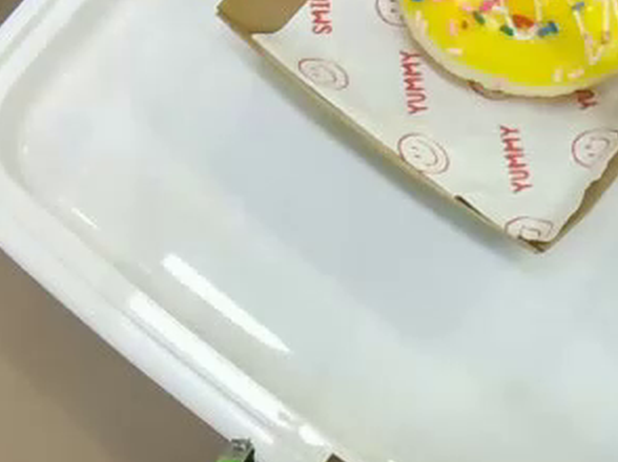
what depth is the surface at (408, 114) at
25.4 cm
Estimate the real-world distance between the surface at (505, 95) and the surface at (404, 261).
6.6 cm
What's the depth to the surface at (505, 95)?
24.9 cm
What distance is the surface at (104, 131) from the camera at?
26.0 cm
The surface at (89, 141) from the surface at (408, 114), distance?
11.1 cm
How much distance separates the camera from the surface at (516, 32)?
22.9 cm
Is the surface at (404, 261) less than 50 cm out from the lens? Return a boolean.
true
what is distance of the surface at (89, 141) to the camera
25.9 cm
